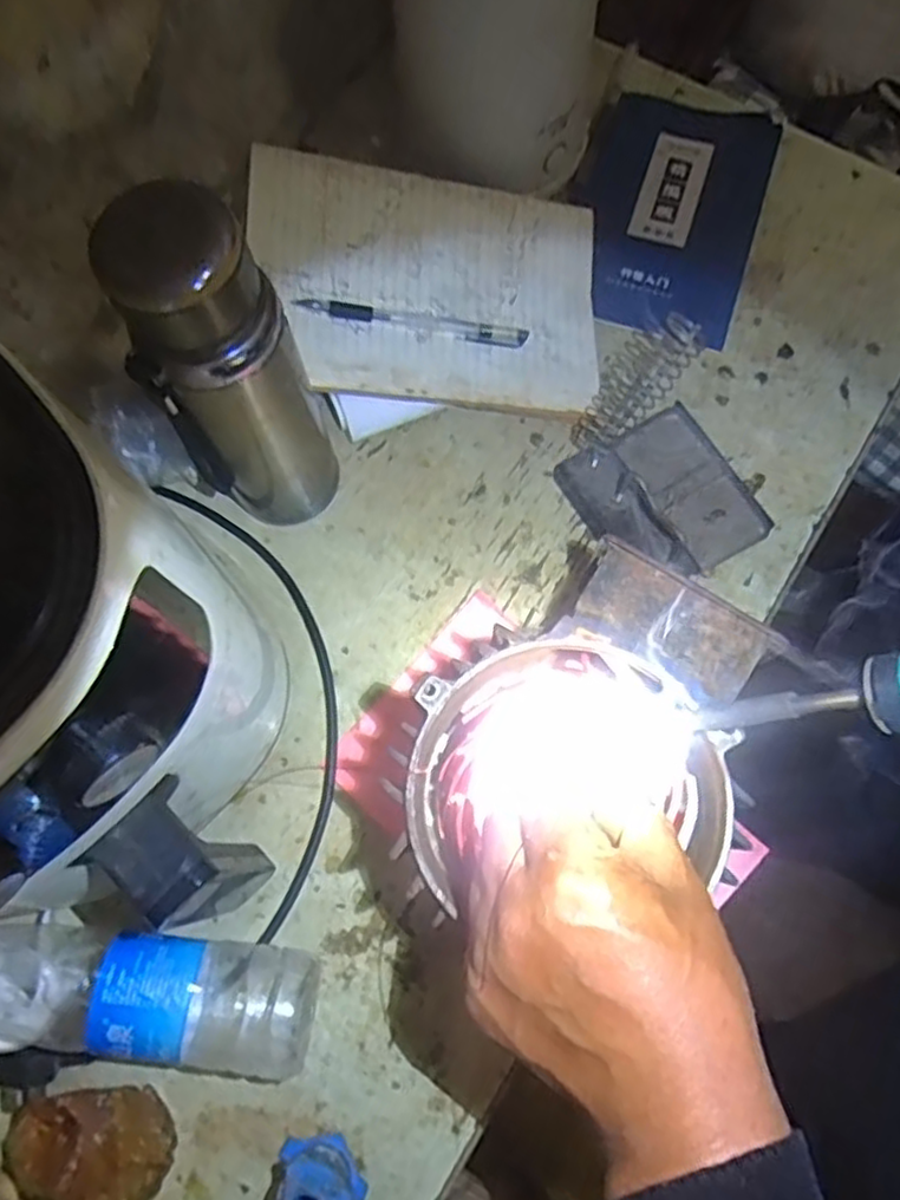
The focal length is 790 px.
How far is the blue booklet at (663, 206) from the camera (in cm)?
60.2
